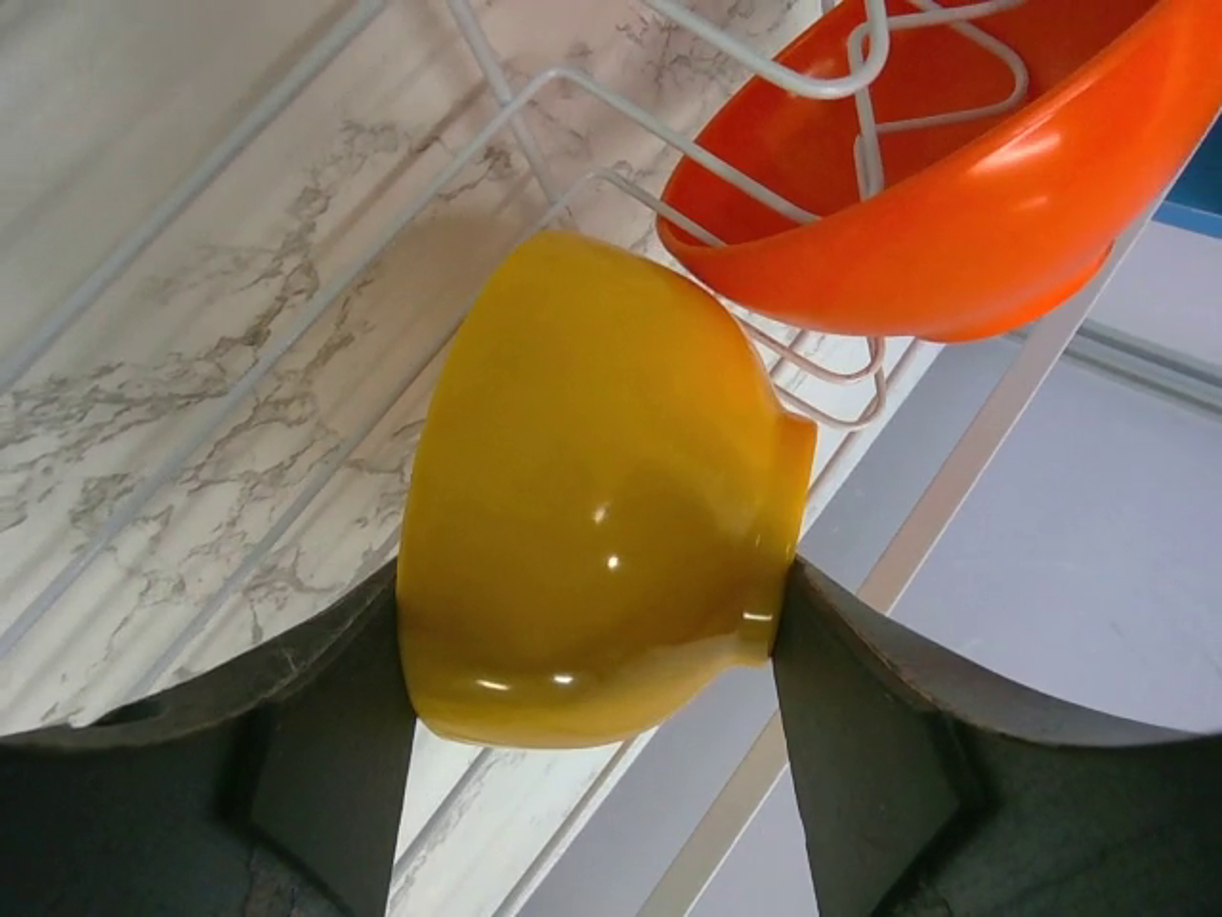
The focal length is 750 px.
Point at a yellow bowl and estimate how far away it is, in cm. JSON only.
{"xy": [613, 469], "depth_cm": 11.5}
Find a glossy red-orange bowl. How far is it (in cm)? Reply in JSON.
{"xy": [999, 211], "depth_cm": 10.8}
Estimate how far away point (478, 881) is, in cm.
40.6
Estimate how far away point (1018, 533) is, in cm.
58.4
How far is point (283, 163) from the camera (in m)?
0.140
